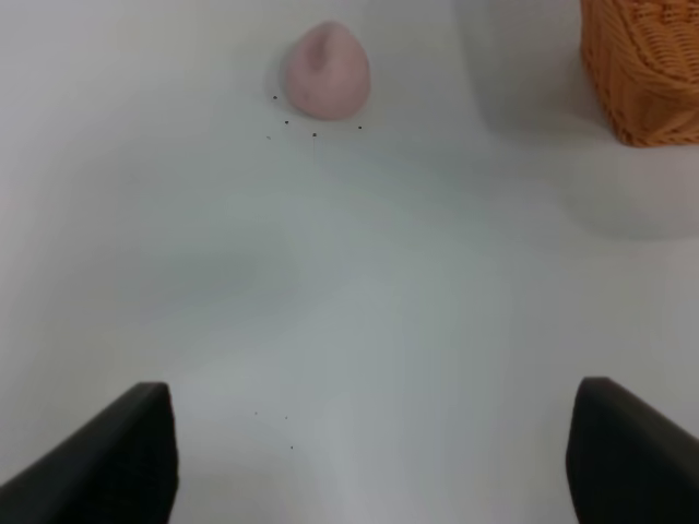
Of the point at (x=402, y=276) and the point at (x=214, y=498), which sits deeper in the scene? The point at (x=402, y=276)
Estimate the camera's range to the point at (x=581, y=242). Around 17.3 in
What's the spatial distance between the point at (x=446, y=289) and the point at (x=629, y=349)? Around 4.5 in
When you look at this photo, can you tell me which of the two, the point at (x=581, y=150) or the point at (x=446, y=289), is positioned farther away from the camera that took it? The point at (x=581, y=150)
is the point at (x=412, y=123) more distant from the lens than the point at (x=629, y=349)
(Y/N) Y
